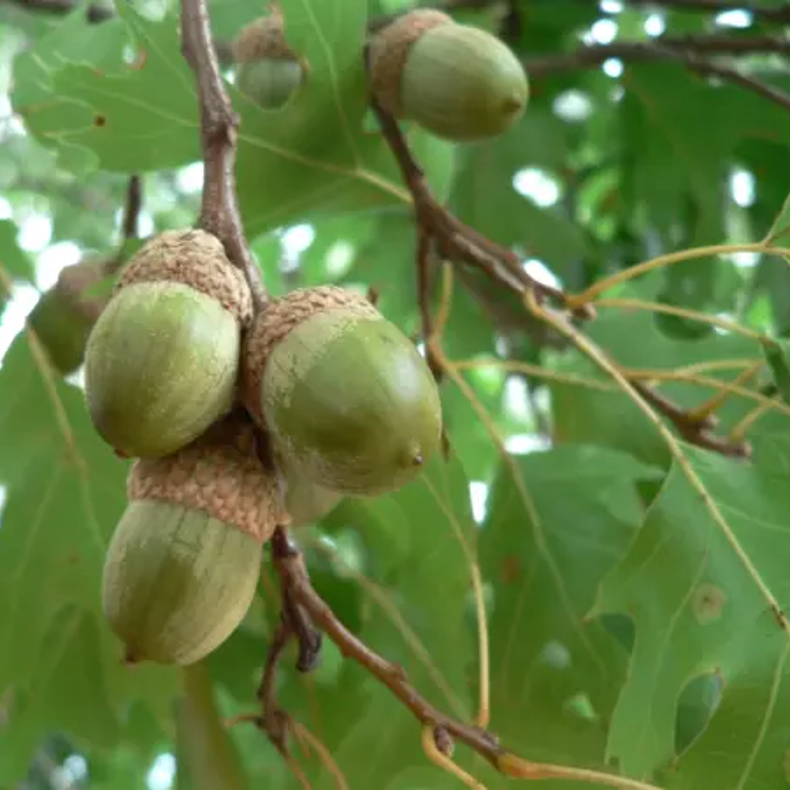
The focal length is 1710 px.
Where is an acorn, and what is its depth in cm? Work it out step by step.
Pixel: (190, 546)
Opposite edges: (144, 660), (246, 418)
Size in the image = √((246 - 144)² + (660 - 418)²) = 263 px
Real size ≈ 2.6 cm
Distance from the camera = focal length × real size / size in the image = 1710 × 2.6 / 263 = 16.9 cm
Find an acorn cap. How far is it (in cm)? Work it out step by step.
Pixel: (216, 480)
Opposite edges: (136, 462), (280, 495)
Size in the image = √((280 - 136)² + (495 - 462)²) = 148 px
Real size ≈ 1.5 cm
Distance from the camera = focal length × real size / size in the image = 1710 × 1.5 / 148 = 17.3 cm
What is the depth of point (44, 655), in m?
0.23
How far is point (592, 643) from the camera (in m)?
0.22
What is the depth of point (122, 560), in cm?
17.0
